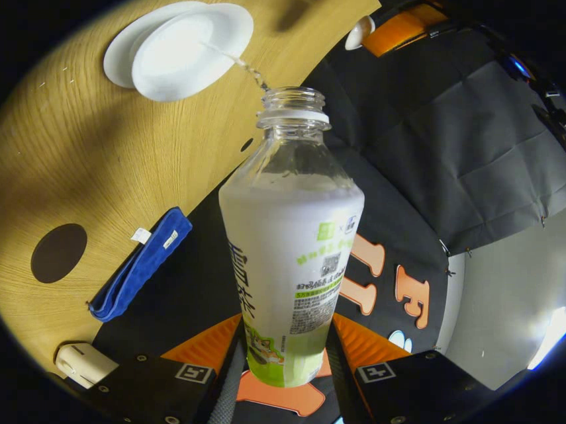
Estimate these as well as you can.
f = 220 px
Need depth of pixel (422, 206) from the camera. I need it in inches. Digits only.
36.2

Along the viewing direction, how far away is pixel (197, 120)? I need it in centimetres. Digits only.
26.9

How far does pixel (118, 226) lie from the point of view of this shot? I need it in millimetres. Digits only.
262

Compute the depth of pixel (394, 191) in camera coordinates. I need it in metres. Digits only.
0.902

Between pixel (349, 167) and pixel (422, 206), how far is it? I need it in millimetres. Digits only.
492

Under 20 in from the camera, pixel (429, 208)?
no

